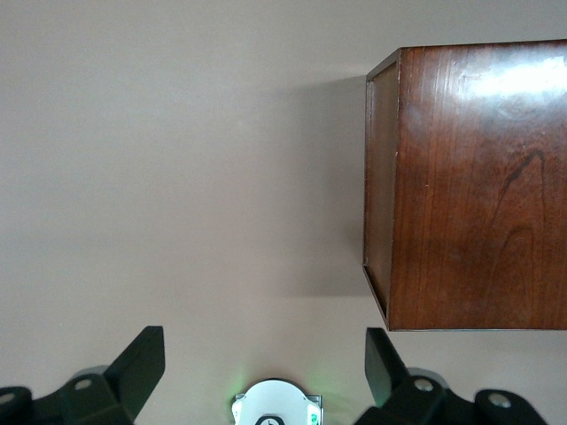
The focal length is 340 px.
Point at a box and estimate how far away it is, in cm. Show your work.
Position in the image: (469, 186)
Edge pixels: (465, 45), (465, 328)
Apparent size = 328 - 45 = 283 px
Actual size: about 33.9 cm
Distance from the camera = focal length * actual size / apparent size = 340 * 33.9 / 283 = 40.7 cm
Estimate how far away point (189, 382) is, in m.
0.739
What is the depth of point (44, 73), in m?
0.595
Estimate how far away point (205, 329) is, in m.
0.705
